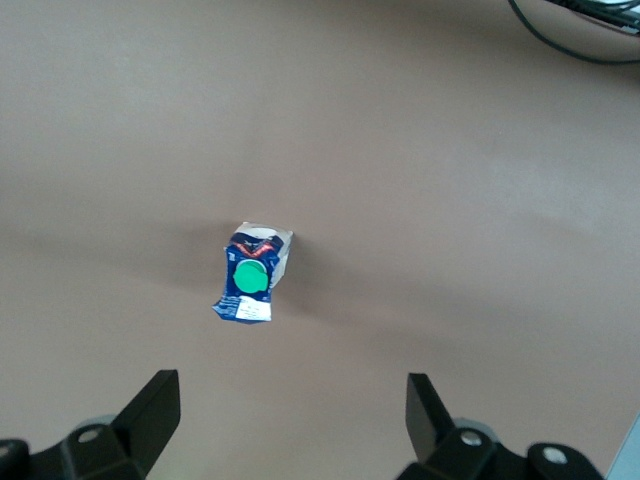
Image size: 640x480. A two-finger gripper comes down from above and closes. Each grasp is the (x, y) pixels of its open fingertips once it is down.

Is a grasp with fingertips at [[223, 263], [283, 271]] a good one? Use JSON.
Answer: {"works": true}

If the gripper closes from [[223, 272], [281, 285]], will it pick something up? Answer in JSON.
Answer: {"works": true}

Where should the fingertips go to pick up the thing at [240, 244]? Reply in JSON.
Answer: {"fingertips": [[220, 273], [283, 281]]}

